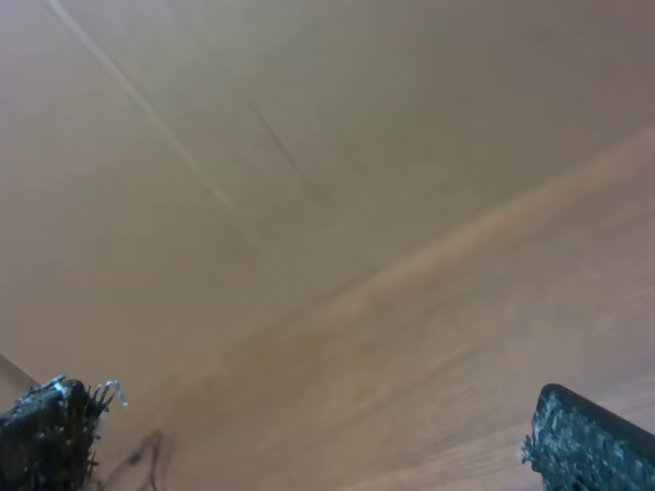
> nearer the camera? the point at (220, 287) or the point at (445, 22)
the point at (445, 22)
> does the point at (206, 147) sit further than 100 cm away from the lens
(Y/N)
N
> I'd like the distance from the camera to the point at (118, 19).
61.2 cm
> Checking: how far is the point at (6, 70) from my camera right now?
65.7 cm
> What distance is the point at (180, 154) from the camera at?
70.7 cm
